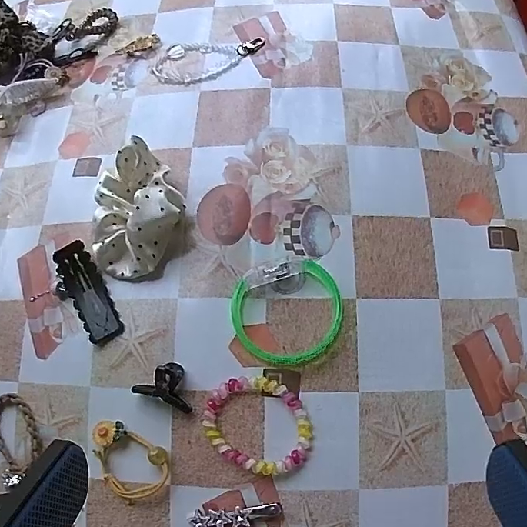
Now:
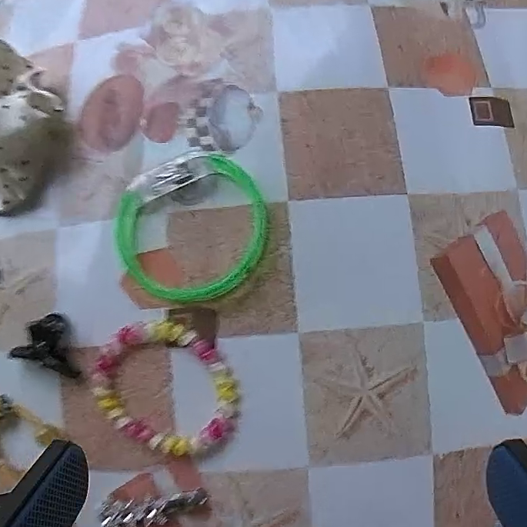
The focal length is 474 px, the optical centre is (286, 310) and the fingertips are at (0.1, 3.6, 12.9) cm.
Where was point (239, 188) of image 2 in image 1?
[322, 285]
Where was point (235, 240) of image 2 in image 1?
[317, 324]
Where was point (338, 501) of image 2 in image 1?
[378, 516]
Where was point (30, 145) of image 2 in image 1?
[163, 231]
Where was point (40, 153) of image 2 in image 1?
[167, 237]
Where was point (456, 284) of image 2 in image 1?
[470, 364]
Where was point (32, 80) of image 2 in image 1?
[164, 177]
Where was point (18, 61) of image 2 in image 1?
[151, 158]
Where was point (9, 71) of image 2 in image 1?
[147, 166]
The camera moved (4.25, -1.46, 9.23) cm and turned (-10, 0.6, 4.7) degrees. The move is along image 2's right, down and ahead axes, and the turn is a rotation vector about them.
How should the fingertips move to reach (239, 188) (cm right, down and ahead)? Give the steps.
In image 1: (322, 285)
Lens distortion: small
Without the rotation = (322, 285) rotated by (10, -0.6, -4.7) degrees = (312, 198)
Disparity in x = 312 - 239 = 73 px
Pixels from centre = 312 - 286 = 26 px
Depth = (focal length · move right - pixels from centre · move ahead) / disparity = (474 · 4.25 - 26 · 9.23) / 73 = (2014.5 - 239.98) / 73 = 1774.52 / 73 = 24.3 cm
Right of the camera ≈ -2.4 cm
Down from the camera ≈ -6.4 cm
Offset = (right, down, depth) - fingertips = (-2.4, -6.4, 24.3) - (0.1, 3.6, 12.9) = (-2.5, -10.0, 11.4) cm
Would the fingertips close on that exact spot? no
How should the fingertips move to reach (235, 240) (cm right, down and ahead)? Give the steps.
In image 1: (317, 324)
Lens distortion: small
Without the rotation = (317, 324) rotated by (10, -0.6, -4.7) degrees = (310, 238)
Disparity in x = 310 - 235 = 75 px
Pixels from centre = 310 - 286 = 24 px
Depth = (focal length · move right - pixels from centre · move ahead) / disparity = (474 · 4.25 - 24 · 9.23) / 75 = (2014.5 - 221.52) / 75 = 1792.98 / 75 = 23.9 cm
Right of the camera = (x - centre x) · depth / focal length = (235 - 286) · 23.9 / 474 = -2.6 cm
Down from the camera = (y - centre y) · depth / focal length = (240 - 310) · 23.9 / 474 = -3.5 cm
Offset = (right, down, depth) - fingertips = (-2.6, -3.5, 23.9) - (0.1, 3.6, 12.9) = (-2.7, -7.1, 11.0) cm
Would the fingertips close on that exact spot? no
